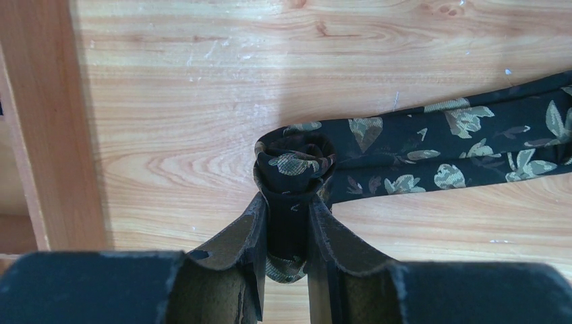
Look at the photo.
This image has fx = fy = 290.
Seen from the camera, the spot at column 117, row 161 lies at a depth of 0.203 m.
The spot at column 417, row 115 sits 0.181 m from the camera.
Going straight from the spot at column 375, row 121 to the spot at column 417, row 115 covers 0.026 m.
